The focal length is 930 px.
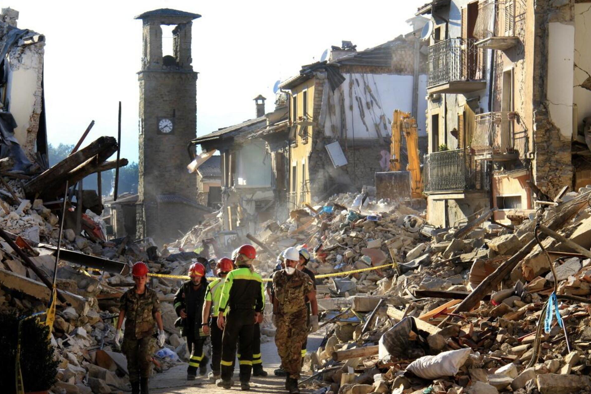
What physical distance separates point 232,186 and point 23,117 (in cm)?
3072

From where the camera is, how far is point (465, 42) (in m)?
28.6

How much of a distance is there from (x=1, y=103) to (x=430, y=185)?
13.6 metres

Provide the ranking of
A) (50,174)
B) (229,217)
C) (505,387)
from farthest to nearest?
1. (229,217)
2. (50,174)
3. (505,387)

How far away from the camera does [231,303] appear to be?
11.9 m

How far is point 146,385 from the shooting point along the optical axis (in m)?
11.3

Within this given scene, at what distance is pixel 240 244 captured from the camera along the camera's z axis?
141 feet

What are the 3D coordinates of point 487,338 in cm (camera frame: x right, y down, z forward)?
(215, 159, 1038)

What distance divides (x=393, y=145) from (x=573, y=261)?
24.2 metres

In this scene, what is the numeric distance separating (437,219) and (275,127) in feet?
62.9

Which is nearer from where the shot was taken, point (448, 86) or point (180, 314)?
point (180, 314)

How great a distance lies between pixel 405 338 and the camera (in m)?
10.6

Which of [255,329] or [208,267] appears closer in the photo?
[255,329]

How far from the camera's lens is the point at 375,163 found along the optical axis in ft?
144

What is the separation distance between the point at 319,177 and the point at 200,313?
30.8 metres

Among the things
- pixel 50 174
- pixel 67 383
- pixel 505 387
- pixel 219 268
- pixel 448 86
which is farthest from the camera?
pixel 448 86

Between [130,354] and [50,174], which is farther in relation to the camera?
[50,174]

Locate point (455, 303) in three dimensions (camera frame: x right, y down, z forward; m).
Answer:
(2.12, 1.41, 12.27)

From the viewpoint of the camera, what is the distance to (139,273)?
11.6 meters

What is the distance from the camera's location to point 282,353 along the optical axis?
11.5 meters

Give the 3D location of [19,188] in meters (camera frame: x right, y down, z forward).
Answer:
(-6.37, -0.20, 21.36)

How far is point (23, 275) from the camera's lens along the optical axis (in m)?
13.7

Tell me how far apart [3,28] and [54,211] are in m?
6.71
